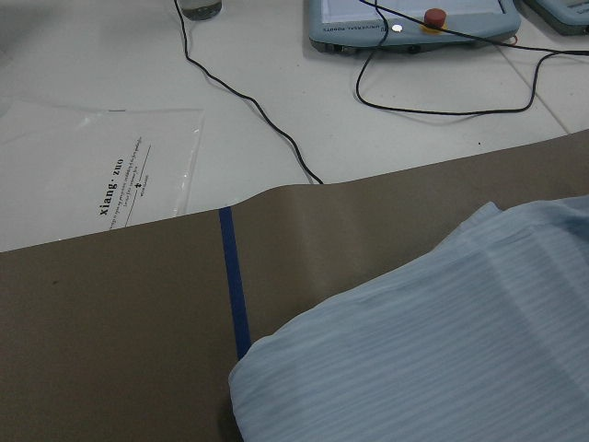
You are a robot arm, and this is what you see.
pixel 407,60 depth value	61.2 cm
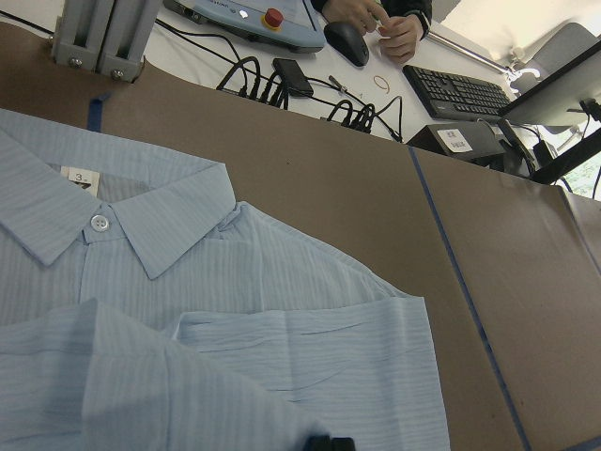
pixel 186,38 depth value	63.1 cm
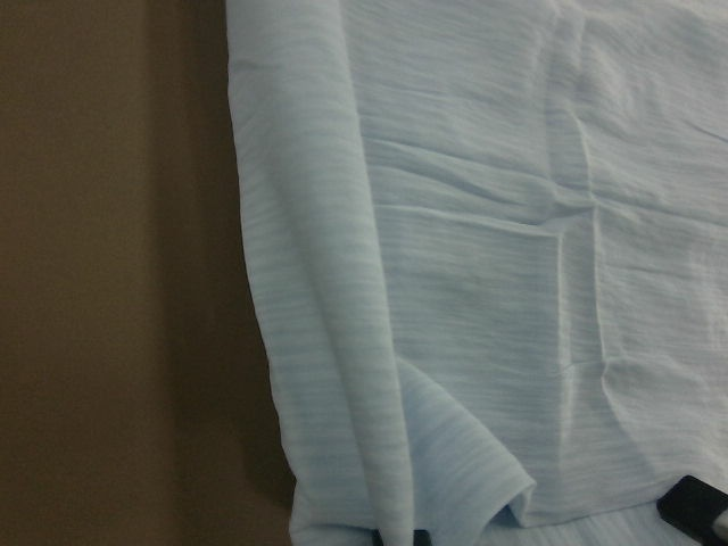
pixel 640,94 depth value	29.8 cm
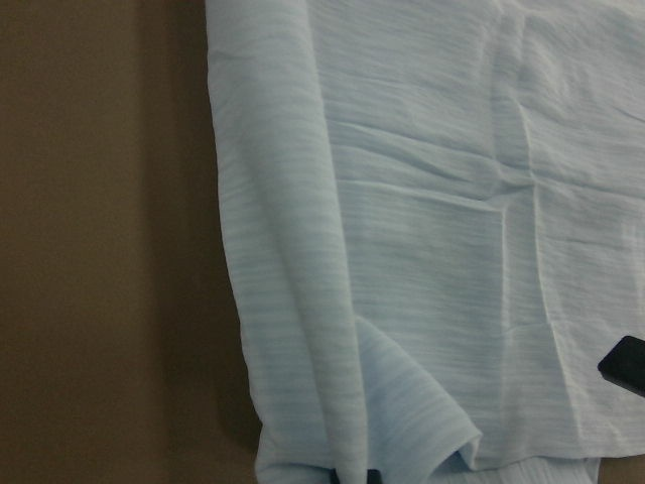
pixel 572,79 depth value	29.4 cm
